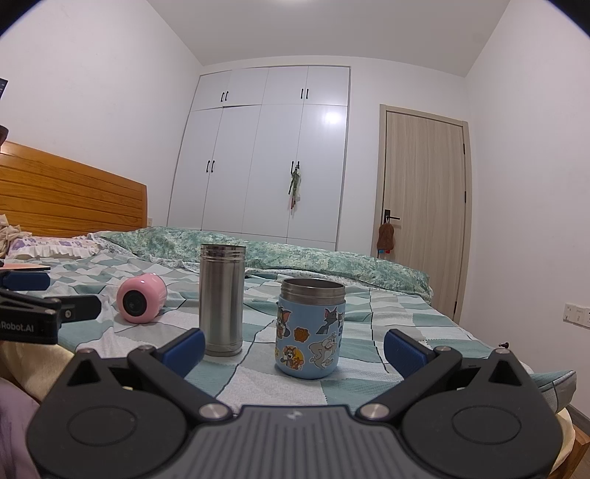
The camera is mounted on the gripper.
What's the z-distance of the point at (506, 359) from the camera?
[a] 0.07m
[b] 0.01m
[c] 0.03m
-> [a] 0.07m
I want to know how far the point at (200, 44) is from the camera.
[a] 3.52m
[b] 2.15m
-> [b] 2.15m
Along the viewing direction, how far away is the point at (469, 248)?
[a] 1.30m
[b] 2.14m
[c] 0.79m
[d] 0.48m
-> [b] 2.14m
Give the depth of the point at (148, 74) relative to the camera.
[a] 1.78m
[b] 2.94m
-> [a] 1.78m
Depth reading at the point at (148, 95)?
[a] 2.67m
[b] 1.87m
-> [b] 1.87m
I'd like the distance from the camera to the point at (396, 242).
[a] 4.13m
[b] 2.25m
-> [b] 2.25m
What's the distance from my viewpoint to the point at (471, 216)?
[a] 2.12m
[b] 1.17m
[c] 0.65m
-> [a] 2.12m
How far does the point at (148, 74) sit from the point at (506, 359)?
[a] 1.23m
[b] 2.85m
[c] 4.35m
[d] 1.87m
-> [b] 2.85m
